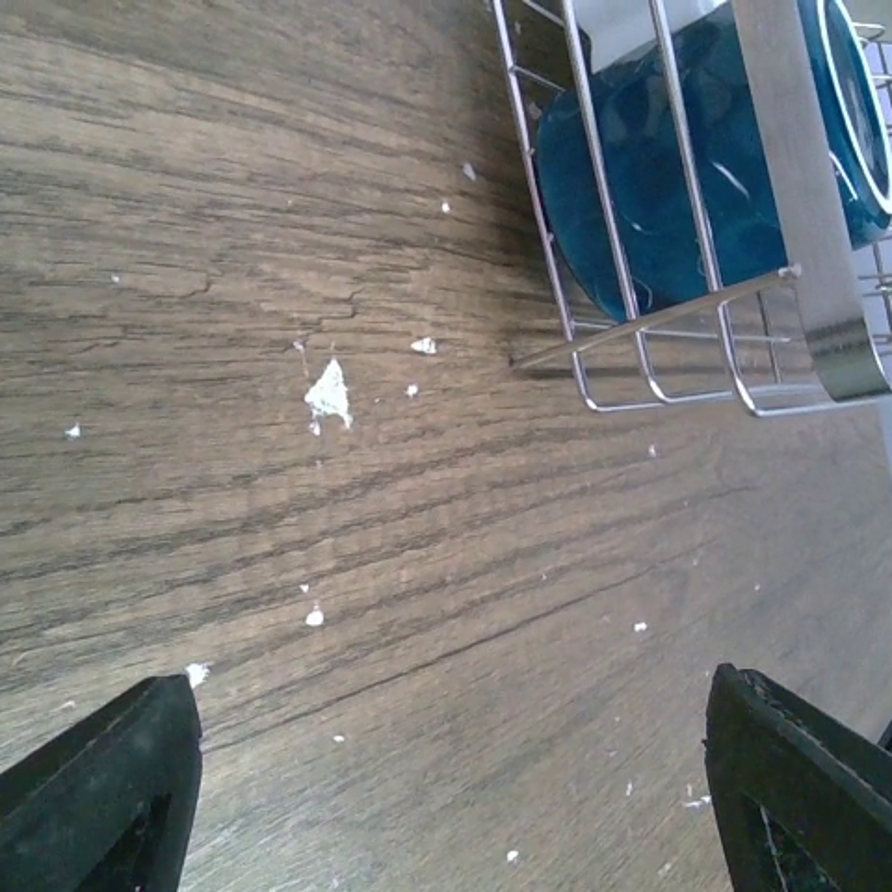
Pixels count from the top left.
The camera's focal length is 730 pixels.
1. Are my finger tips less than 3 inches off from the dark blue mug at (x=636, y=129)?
No
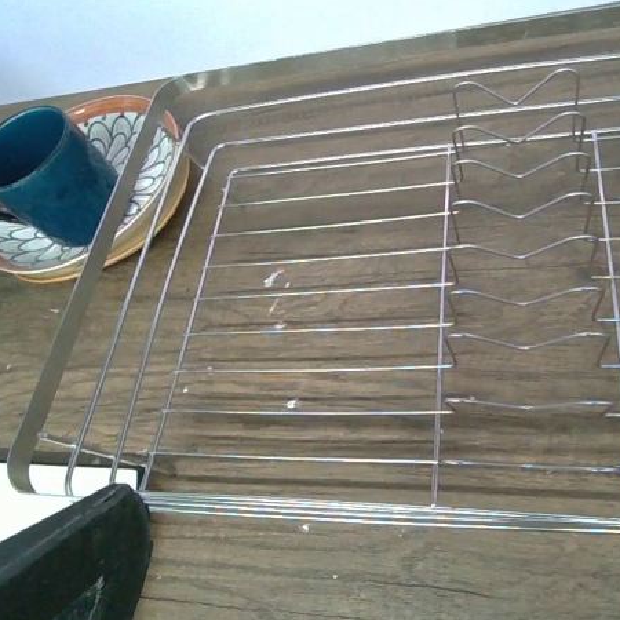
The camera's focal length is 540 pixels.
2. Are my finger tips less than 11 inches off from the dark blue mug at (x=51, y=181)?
No
